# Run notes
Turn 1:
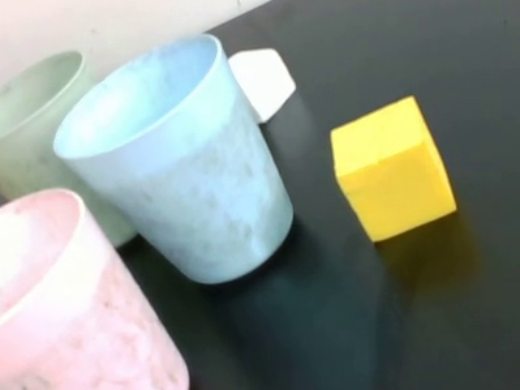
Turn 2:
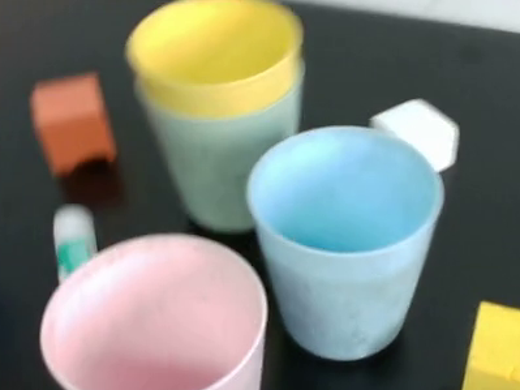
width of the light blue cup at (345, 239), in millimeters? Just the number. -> 75
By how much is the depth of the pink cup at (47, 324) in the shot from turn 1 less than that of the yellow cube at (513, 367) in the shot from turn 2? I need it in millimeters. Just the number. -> 73
